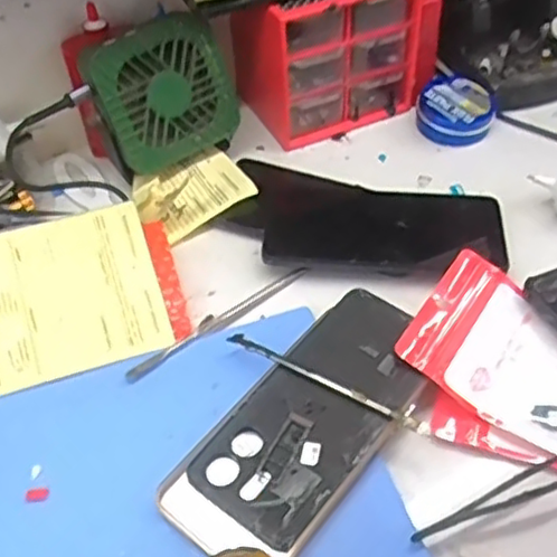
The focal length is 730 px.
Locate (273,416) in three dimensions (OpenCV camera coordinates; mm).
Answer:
(-3, 79, 417)

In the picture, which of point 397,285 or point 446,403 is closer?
point 446,403

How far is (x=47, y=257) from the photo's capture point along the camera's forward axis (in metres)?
0.482

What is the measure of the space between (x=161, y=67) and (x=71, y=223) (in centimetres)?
13.4

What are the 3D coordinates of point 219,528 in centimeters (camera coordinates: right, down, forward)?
(-3.0, 12.9, 37.9)

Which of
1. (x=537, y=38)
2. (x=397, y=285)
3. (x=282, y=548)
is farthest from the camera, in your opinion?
(x=537, y=38)

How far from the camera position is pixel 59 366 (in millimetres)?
456

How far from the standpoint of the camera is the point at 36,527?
389 mm

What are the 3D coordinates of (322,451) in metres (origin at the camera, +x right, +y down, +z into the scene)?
(0.024, 0.095, 0.400)

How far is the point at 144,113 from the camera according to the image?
1.768ft

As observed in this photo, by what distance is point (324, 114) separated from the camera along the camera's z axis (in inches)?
24.58

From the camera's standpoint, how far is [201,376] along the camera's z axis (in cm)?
44.9

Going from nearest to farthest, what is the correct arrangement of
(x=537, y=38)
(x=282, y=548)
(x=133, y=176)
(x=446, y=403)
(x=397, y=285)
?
(x=282, y=548) < (x=446, y=403) < (x=397, y=285) < (x=133, y=176) < (x=537, y=38)

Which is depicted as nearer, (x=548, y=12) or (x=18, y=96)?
(x=18, y=96)

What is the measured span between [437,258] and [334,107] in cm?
18.9

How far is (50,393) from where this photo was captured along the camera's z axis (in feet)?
1.452

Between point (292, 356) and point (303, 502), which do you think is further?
point (292, 356)

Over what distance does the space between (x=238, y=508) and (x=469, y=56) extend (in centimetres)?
47.2

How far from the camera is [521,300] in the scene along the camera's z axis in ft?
1.557

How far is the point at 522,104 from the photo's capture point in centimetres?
61.9

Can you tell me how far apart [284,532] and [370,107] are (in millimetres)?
401

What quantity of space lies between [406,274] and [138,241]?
0.183 m

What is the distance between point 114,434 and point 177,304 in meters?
0.097
